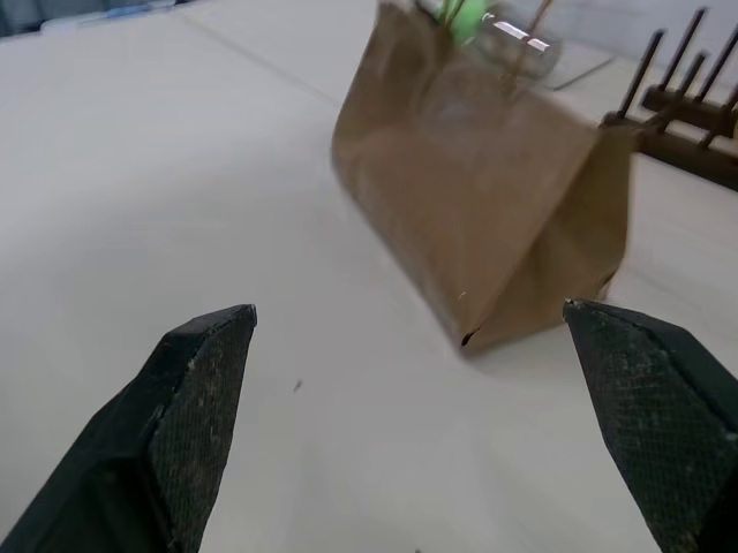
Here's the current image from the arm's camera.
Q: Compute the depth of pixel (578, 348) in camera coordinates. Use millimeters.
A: 99
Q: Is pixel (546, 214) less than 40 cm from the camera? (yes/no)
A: Yes.
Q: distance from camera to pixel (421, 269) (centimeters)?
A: 26.7
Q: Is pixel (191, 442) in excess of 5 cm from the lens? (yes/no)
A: Yes.
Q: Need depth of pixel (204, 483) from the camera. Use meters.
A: 0.074
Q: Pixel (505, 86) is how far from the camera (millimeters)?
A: 228
